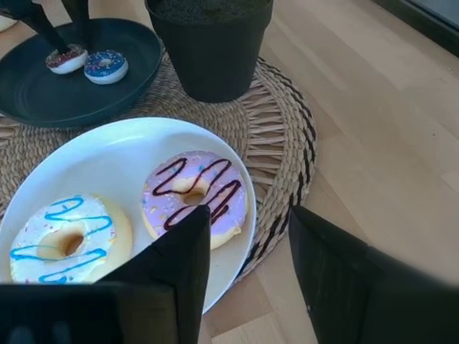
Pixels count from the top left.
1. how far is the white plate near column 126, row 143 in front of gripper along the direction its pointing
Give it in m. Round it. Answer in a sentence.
I'd say 0.19 meters.
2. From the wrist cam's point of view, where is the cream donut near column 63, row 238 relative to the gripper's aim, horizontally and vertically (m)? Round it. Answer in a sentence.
Move the gripper 0.13 meters to the left and 0.07 meters down.
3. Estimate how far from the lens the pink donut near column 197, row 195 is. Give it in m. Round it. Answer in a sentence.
The camera is 0.24 meters from the pink donut near column 197, row 195.
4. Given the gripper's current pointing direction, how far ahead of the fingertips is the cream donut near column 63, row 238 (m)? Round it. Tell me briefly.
0.10 meters or so.
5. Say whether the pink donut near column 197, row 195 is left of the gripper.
yep
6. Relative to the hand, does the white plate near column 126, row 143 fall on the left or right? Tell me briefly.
Looks like left.
